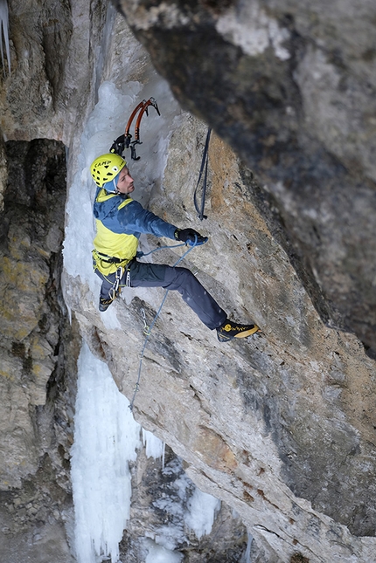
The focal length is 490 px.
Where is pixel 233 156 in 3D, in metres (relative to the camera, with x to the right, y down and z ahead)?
(0.34, -0.92, 3.60)

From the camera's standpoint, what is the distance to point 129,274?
4.56 m

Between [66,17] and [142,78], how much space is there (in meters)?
2.09

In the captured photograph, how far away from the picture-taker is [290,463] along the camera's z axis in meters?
5.19

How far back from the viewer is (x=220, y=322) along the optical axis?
4.51 meters

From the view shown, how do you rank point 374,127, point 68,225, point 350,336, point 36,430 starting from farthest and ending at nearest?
1. point 36,430
2. point 68,225
3. point 350,336
4. point 374,127

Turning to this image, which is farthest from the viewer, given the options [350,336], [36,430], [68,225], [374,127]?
[36,430]

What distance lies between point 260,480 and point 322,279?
4435 millimetres

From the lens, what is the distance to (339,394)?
446 cm

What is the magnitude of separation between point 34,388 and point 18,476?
2.27 metres

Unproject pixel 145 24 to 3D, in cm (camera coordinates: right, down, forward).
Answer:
(-19, -113, 215)

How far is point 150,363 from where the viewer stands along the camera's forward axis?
6285mm

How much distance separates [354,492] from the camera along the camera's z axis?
491cm

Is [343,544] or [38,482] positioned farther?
[38,482]

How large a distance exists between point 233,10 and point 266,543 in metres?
7.23

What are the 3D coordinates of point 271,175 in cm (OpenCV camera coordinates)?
(35, -44, 205)

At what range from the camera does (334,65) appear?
185 cm

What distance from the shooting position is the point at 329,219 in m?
2.02

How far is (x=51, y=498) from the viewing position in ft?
33.8

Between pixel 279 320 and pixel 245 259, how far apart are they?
25.3 inches

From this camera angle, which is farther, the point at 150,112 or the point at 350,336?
the point at 150,112

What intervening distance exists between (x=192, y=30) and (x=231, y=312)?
3.05m

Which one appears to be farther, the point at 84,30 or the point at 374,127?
the point at 84,30
